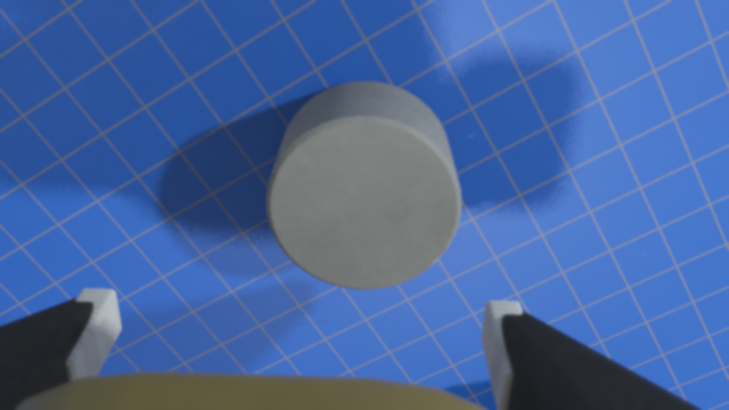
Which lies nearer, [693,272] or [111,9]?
[111,9]

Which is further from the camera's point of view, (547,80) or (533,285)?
(533,285)

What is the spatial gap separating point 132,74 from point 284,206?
0.153ft

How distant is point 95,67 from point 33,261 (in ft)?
0.18

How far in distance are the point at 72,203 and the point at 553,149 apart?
113 mm

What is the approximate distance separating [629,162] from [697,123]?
16mm

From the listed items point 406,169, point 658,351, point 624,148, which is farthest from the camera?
point 658,351

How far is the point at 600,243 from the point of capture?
163 millimetres

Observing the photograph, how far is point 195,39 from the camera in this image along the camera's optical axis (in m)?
0.14

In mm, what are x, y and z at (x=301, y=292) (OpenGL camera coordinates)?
(-16, -22, -171)

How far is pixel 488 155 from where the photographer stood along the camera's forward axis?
0.15 metres

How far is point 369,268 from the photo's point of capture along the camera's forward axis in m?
0.14

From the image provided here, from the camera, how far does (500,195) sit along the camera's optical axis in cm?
15.8

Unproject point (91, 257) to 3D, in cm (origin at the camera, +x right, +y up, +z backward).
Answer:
(-6.8, -1.3, -16.7)

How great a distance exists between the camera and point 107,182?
158mm

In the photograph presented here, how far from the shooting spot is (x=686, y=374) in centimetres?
18.1

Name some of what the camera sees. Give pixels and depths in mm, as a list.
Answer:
- cylinder [365, 187]: 131 mm

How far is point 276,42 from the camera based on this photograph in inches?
5.61
